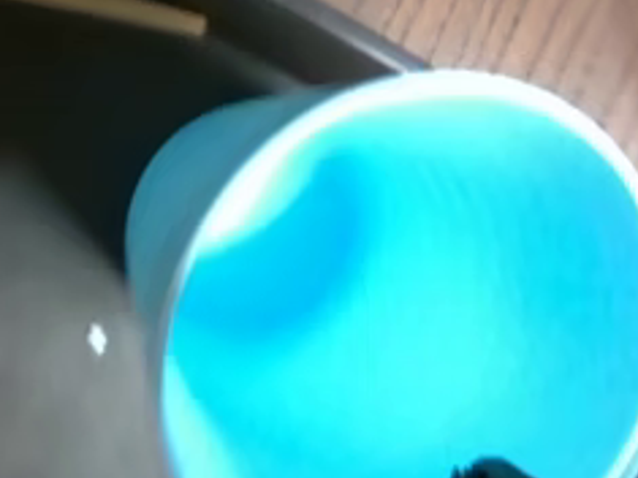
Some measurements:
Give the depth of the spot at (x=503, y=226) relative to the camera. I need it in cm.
16.0 cm
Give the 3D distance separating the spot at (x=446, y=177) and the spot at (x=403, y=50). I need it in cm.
4.6 cm
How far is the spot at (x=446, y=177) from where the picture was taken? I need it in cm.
17.1 cm
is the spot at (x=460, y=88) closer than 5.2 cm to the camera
no
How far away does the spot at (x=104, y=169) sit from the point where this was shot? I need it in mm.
184 mm
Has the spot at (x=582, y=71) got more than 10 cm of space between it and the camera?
yes
